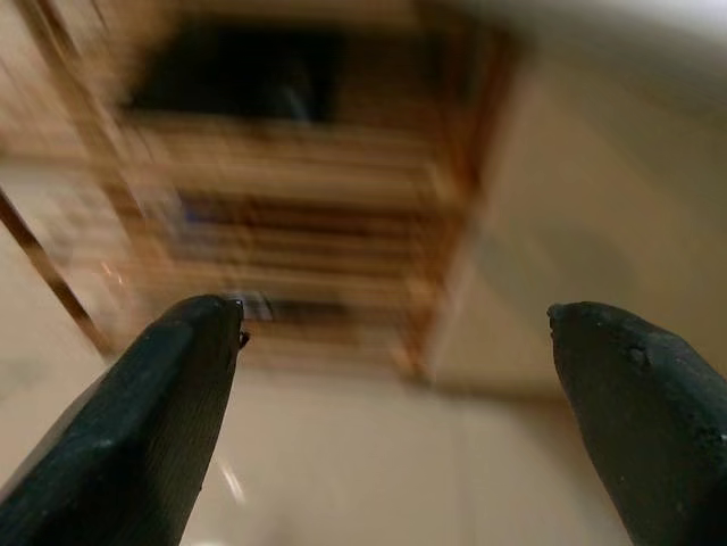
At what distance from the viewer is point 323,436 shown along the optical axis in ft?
2.65

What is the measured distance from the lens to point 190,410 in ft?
0.24

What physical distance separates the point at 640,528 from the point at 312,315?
2.756 feet

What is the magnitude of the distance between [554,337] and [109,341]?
93.6cm

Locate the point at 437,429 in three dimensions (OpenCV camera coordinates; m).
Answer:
(0.134, 0.287, 0.818)

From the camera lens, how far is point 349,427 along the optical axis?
817 millimetres

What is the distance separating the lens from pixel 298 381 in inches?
34.13

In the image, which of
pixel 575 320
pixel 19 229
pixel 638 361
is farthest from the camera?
pixel 19 229

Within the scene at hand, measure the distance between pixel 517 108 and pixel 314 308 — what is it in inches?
21.57

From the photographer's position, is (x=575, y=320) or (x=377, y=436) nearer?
(x=575, y=320)

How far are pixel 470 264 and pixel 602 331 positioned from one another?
1.799ft

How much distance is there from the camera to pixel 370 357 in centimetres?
89.0

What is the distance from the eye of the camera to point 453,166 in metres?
0.55

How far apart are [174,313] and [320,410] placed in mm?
796

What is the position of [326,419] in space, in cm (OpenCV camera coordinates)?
(-6.4, 27.0, 82.4)

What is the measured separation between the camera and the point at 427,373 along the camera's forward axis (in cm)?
85.8

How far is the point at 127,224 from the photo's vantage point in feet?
2.63

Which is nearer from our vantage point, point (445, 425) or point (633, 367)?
point (633, 367)

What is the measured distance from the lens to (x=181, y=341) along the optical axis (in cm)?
7.1

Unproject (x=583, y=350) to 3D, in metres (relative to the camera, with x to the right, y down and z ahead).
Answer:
(0.042, 0.016, 0.088)

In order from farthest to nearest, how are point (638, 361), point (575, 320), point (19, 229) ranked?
point (19, 229), point (575, 320), point (638, 361)

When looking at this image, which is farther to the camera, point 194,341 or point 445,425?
point 445,425

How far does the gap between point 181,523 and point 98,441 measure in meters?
0.03
